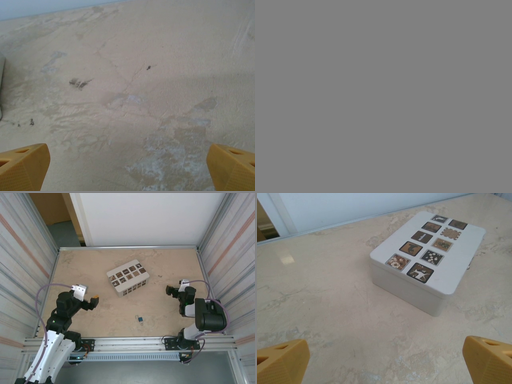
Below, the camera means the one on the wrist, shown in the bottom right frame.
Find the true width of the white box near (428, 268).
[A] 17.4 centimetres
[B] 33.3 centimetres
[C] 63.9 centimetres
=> A
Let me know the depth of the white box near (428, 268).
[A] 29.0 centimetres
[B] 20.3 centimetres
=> A
